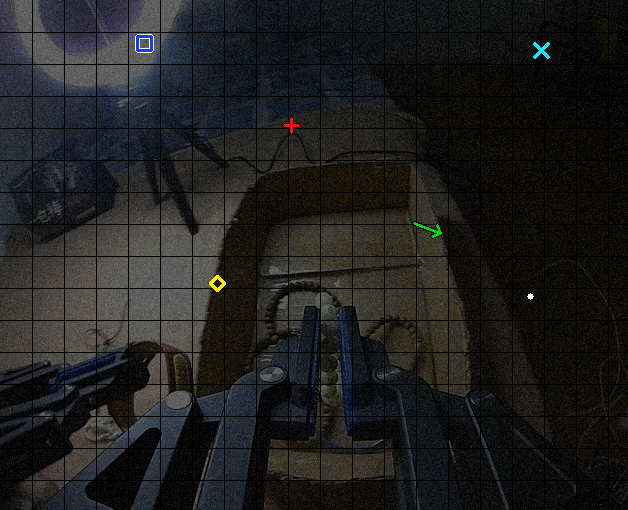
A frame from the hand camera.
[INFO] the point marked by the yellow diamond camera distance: 237 millimeters
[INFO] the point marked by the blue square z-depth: 220 millimeters
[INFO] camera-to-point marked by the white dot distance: 539 millimeters
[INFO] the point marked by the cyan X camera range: 1061 millimeters
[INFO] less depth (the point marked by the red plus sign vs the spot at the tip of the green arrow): the spot at the tip of the green arrow
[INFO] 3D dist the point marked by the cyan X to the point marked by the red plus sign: 1733 millimeters
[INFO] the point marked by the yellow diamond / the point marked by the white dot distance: 632 millimeters
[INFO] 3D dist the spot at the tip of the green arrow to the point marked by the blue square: 341 millimeters
